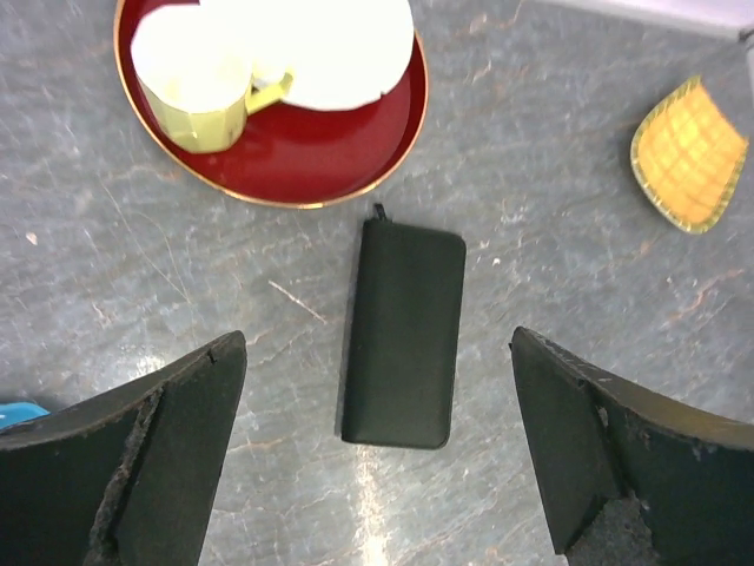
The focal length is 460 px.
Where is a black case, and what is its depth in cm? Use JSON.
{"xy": [409, 282], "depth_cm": 46.9}
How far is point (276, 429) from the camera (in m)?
0.434
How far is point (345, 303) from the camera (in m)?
0.470
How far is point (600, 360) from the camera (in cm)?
56.3
